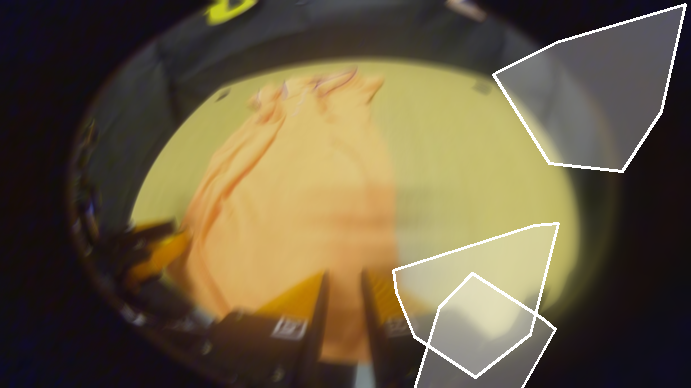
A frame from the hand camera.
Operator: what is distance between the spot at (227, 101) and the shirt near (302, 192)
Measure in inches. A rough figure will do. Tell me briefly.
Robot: About 21 inches apart.
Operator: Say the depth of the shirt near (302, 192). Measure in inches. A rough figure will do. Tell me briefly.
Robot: 8 inches or so.
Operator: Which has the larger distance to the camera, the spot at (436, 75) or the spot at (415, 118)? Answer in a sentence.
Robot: The spot at (436, 75), it's more distant.
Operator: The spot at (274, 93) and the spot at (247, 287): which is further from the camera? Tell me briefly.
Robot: Farther: the spot at (274, 93)
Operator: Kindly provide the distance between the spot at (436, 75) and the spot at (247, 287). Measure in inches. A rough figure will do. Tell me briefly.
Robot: approx 26 inches
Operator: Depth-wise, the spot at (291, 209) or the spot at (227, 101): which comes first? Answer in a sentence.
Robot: It looks like the spot at (291, 209) is nearer.
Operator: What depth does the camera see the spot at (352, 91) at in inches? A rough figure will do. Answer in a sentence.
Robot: It's roughly 12 inches from the lens.
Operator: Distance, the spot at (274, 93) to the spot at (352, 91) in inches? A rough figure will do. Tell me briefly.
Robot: Roughly 7 inches in a straight line.
